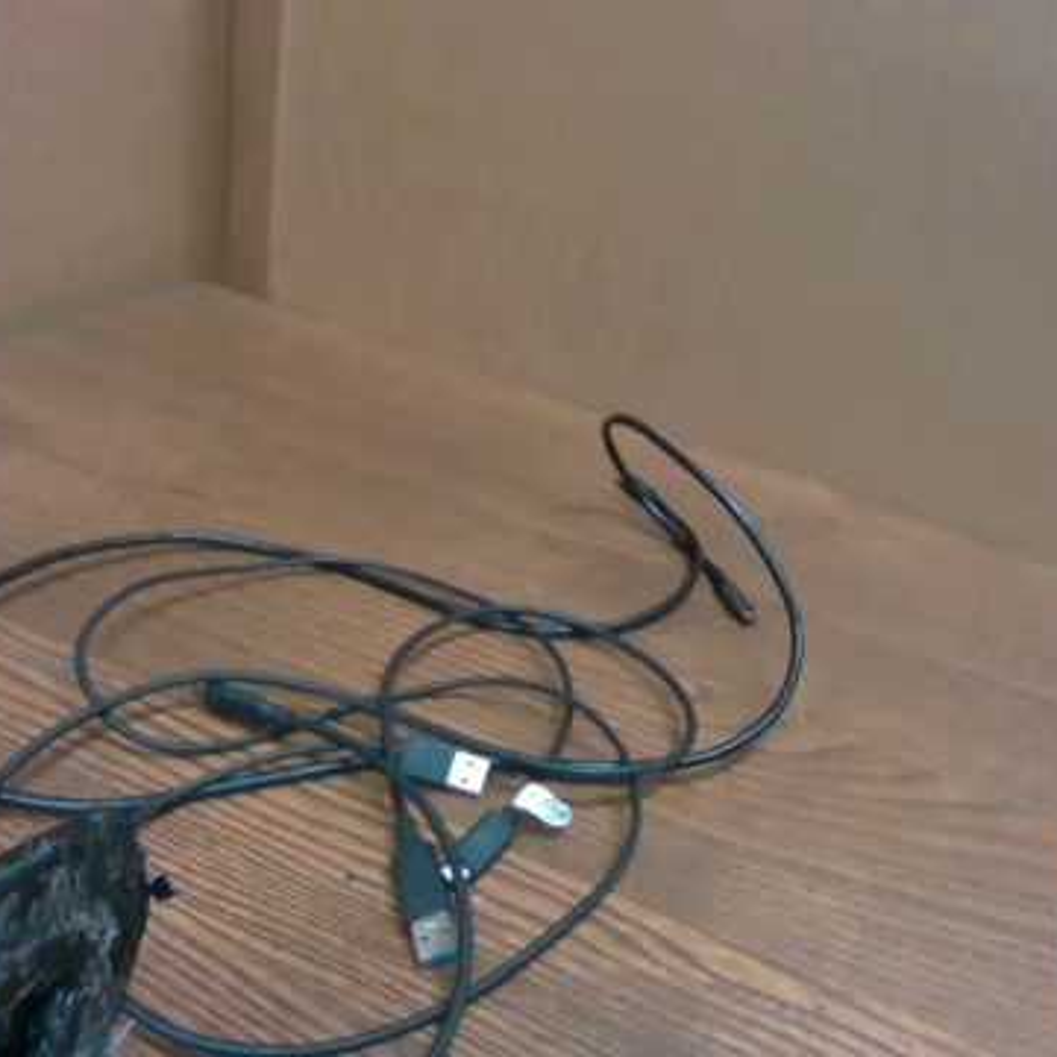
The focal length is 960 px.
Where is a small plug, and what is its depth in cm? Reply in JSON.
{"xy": [433, 761], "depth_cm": 33.2}
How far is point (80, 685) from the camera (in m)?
0.339
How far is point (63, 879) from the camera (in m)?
0.081
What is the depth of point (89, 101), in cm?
60.3
